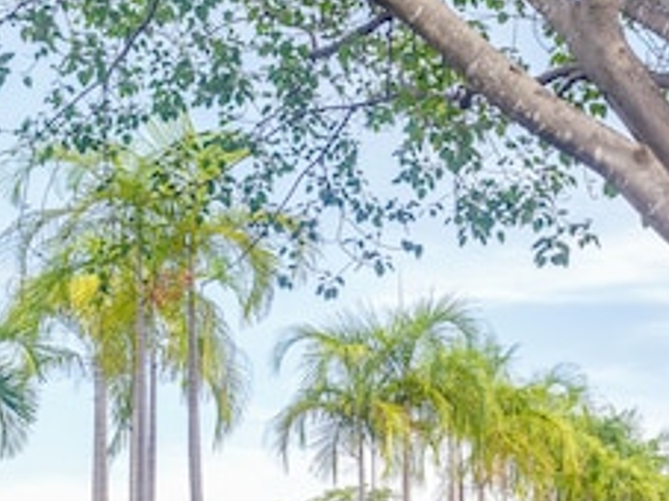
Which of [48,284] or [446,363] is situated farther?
[446,363]

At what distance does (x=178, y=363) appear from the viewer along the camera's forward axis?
952 inches

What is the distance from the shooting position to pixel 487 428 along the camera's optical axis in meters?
32.2

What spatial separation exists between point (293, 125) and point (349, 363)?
62.5 feet

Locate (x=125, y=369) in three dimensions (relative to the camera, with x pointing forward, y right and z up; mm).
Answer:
(24491, -3957, -2290)

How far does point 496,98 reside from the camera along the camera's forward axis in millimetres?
9229

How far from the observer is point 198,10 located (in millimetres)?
12938

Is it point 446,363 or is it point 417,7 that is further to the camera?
point 446,363

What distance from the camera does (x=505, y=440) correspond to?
3555 centimetres

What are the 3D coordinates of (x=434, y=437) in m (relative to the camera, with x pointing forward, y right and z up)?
(33.19, 2.64, -4.91)

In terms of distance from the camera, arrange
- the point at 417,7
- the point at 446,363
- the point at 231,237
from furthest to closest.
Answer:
the point at 446,363, the point at 231,237, the point at 417,7

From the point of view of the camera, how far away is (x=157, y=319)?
24.0 m

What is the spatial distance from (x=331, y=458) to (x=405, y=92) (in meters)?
20.5

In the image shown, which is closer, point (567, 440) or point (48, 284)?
point (48, 284)

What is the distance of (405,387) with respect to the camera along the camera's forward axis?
3251cm

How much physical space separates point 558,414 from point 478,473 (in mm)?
3949

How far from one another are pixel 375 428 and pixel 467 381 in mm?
2613

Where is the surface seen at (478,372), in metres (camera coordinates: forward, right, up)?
(32.09, 3.67, -3.10)

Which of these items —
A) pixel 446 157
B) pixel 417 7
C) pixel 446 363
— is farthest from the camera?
pixel 446 363

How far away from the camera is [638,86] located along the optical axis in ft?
31.0

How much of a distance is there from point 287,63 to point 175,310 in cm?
1124

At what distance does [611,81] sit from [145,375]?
602 inches

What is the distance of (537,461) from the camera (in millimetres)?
36617
